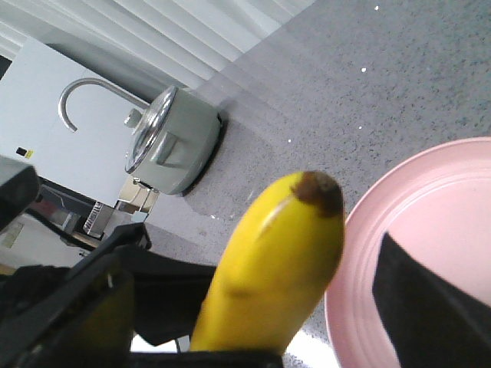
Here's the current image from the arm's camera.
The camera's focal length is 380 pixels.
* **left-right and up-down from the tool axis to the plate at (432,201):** Right 145 mm, down 54 mm
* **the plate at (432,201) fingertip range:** 236 mm
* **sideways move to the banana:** Right 8 mm
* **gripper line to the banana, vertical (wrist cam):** Up 2 mm
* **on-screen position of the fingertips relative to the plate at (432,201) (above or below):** Below
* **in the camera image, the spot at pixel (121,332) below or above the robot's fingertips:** Below
